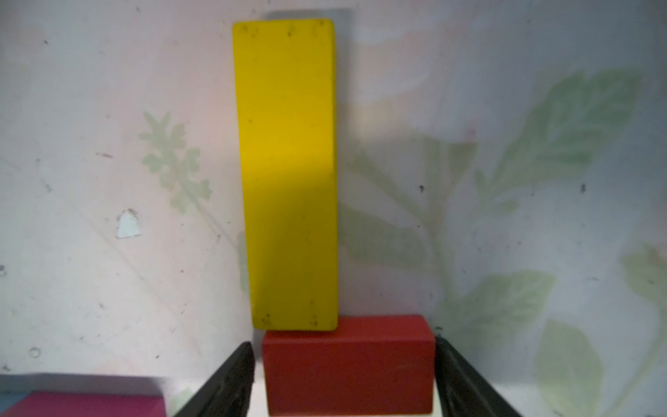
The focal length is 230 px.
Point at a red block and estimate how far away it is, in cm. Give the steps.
Location: (347, 364)
Opposite edges: (264, 367), (434, 364)
Span in the image = sqrt((434 - 264)^2 + (367 - 364)^2) = 170 px
True span: about 5.8 cm
Distance = focal length * true span / span in the image = 230 * 5.8 / 170 = 7.8 cm
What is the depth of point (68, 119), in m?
0.088
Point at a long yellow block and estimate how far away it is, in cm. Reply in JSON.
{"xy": [287, 173], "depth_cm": 7.4}
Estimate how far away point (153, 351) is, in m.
0.101
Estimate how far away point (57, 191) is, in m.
0.092
